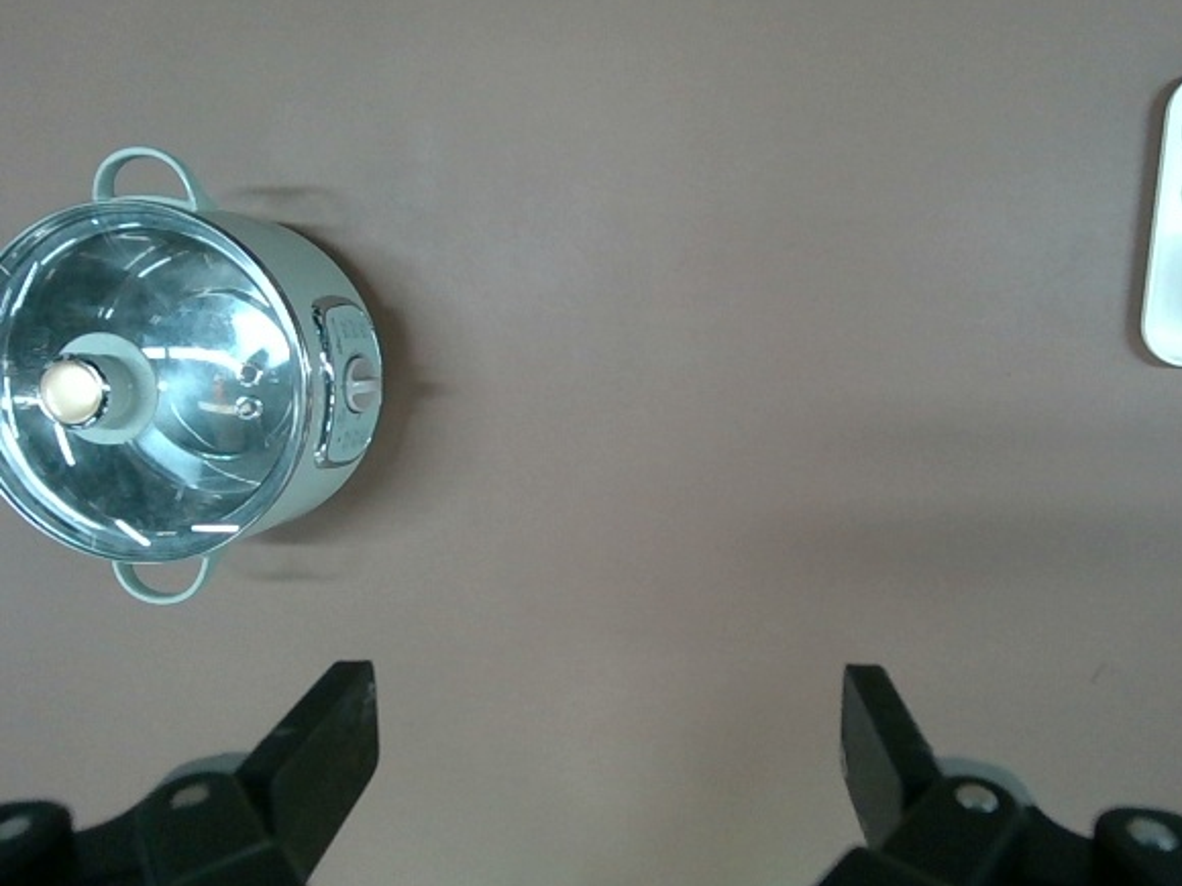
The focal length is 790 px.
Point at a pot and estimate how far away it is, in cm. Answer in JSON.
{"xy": [176, 394], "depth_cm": 60.2}
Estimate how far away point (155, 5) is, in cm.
62.6
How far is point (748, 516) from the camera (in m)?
0.643
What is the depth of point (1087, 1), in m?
0.590
